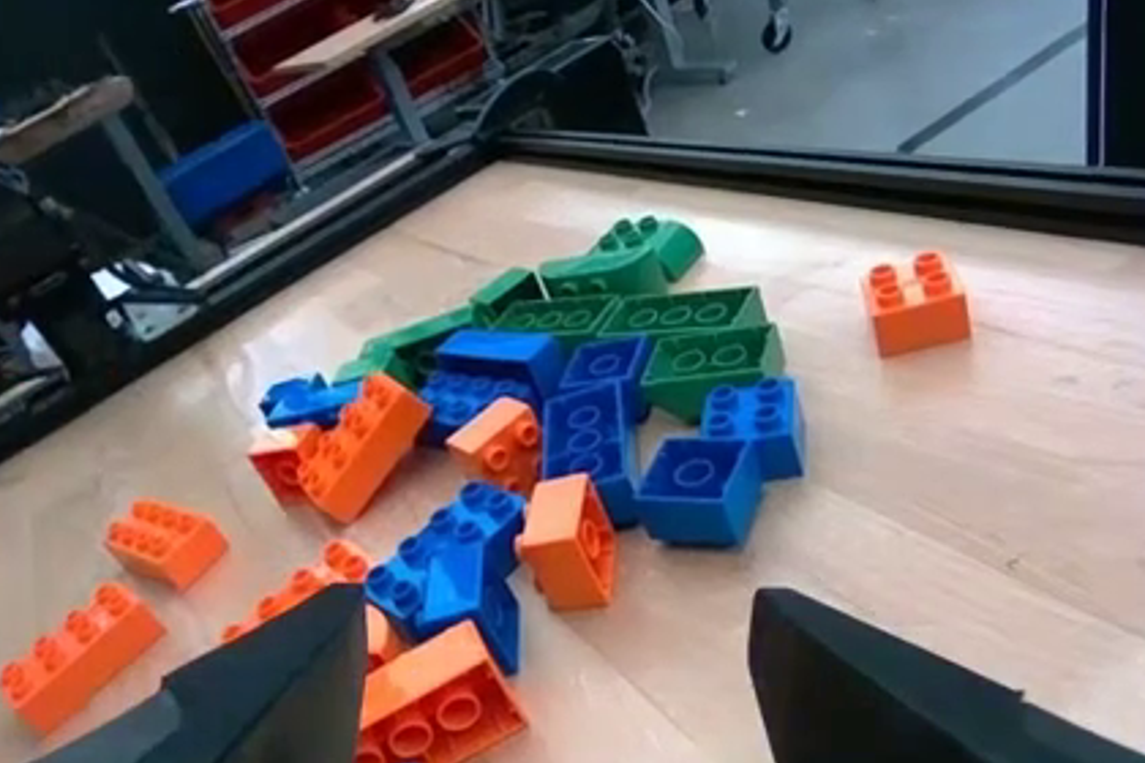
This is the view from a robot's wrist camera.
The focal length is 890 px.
1. After rotating the frame by 180°, which direction from the orange block at pixel [50, 685], left or right, would you look to find the blue block at pixel [704, 475]?
(a) right (b) left
b
2. Using the usual image convention with the origin at the top-left corner, which has a greater row index: the orange block at pixel [50, 685] or the blue block at pixel [704, 475]?
(a) the blue block (b) the orange block
b
